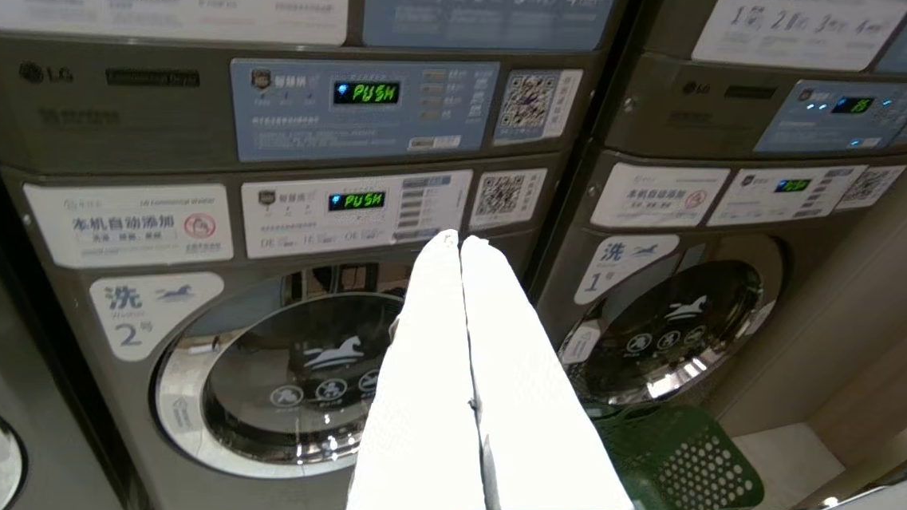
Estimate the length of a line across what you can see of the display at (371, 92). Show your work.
True span ≈ 6.8 cm
Edge pixels: (333, 92), (399, 92)
Span in the image = 399 - 333 = 66 px
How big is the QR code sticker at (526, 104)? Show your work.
True span ≈ 6.2 cm
Edge pixels: (520, 127), (535, 74)
Span in the image = √((535 - 520)² + (127 - 74)²) = 55 px
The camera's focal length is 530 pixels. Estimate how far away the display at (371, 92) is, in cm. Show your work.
Depth = focal length × true span / span in the image = 530 × 6.8 / 66 = 54.6 cm
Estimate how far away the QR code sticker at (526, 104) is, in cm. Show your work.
Depth = focal length × true span / span in the image = 530 × 6.2 / 55 = 59.7 cm
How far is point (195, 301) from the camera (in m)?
0.669
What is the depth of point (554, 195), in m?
0.832
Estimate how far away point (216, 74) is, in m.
0.487
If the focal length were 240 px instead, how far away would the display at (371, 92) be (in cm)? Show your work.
Depth = focal length × true span / span in the image = 240 × 6.8 / 66 = 24.7 cm
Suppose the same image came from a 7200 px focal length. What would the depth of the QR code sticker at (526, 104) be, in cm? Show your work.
Depth = focal length × true span / span in the image = 7200 × 6.2 / 55 = 811.6 cm
